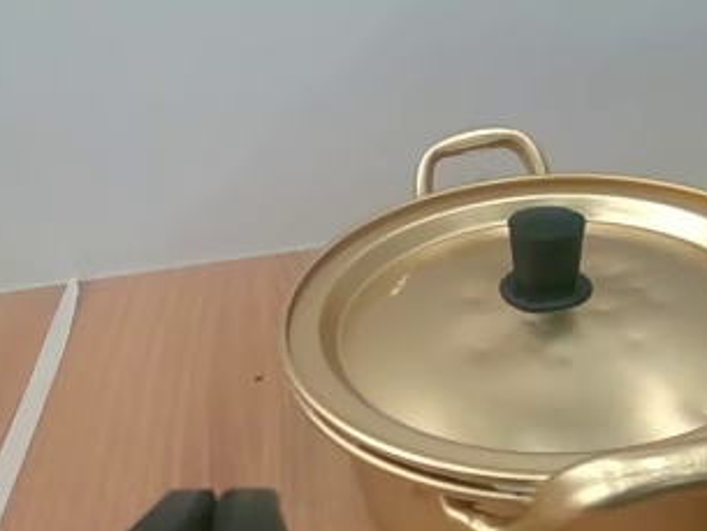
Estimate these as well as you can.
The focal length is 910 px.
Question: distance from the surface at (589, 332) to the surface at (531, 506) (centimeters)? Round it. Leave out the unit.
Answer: 7

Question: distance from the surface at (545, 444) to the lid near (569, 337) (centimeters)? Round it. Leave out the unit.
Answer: 4

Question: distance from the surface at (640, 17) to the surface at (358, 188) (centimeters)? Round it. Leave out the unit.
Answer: 16

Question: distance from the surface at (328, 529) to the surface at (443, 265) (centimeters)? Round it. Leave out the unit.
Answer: 10

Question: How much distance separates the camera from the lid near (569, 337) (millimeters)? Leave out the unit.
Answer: 261

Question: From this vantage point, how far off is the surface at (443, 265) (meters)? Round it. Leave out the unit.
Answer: 0.32

